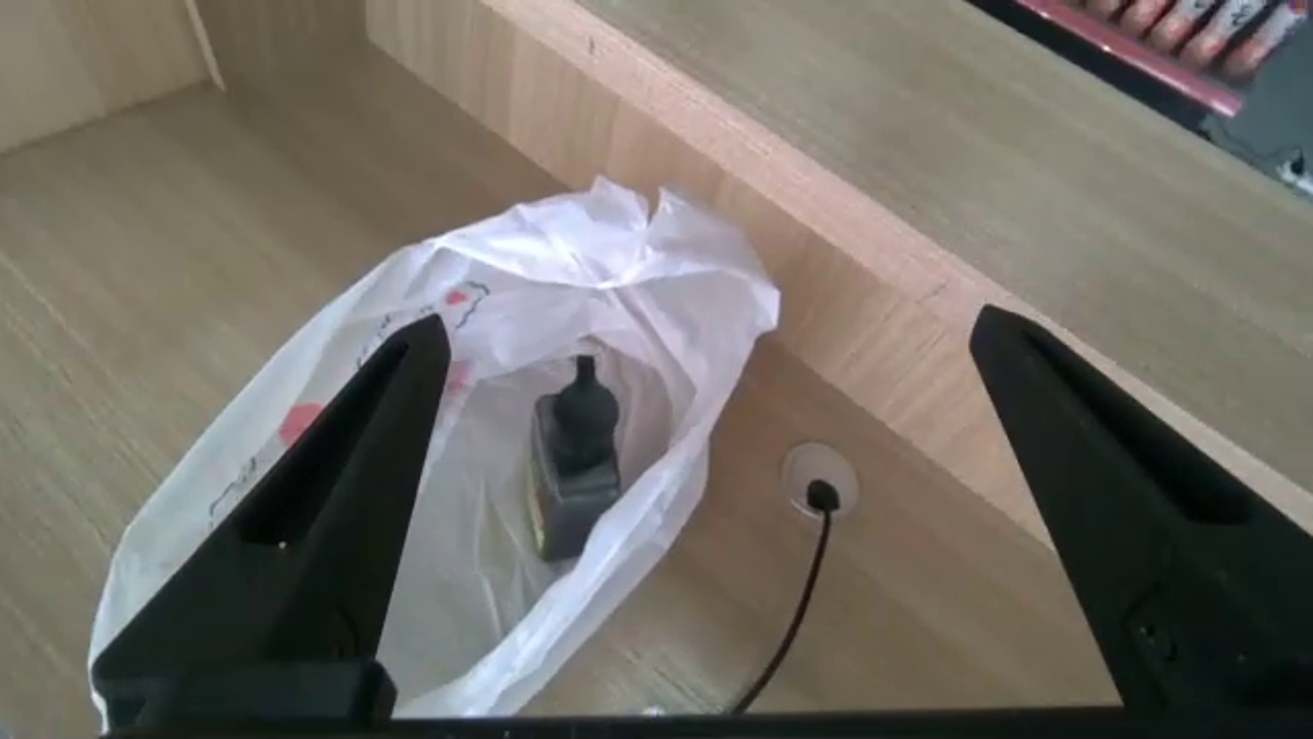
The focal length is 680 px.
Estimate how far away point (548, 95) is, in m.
0.525
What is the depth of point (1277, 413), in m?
0.225
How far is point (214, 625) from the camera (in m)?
0.066
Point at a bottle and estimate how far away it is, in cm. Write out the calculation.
Position in the image: (577, 413)
Opposite edges: (532, 458), (616, 458)
Span in pixels = 616 - 532 = 84 px
Physical span ≈ 4.2 cm
Distance from the camera = focal length × physical span / span in pixels = 680 × 4.2 / 84 = 34.0 cm
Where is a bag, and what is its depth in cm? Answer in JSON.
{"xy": [686, 284], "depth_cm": 35.8}
